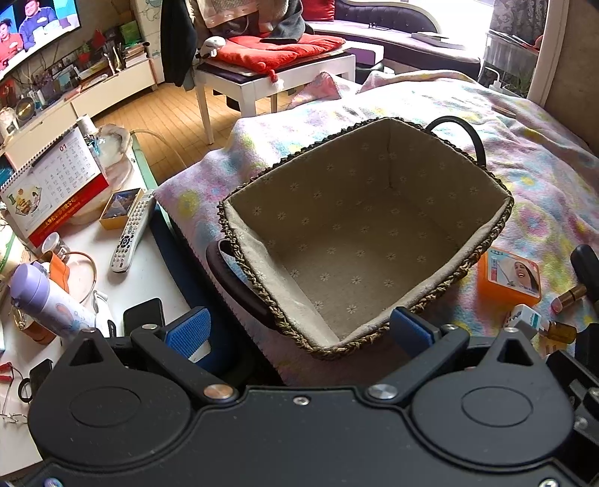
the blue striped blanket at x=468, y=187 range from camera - Not in the image.
distance camera to the surface at x=341, y=327 - 25 cm.
flowered blanket position in the image - x=524, y=168
range to the woven basket at x=458, y=269 - 17 cm.
the surface at x=193, y=319 range from camera - 11 cm.
